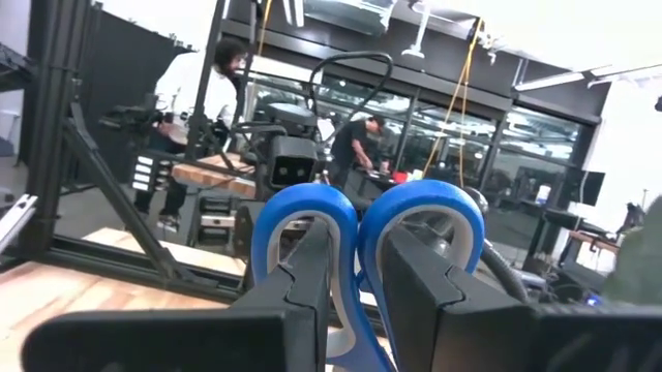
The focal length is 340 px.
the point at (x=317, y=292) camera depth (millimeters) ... 63
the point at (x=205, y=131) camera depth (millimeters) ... 1836
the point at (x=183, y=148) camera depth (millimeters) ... 1781
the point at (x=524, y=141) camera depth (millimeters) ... 4689
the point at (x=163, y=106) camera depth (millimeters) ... 1773
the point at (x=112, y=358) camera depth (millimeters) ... 33
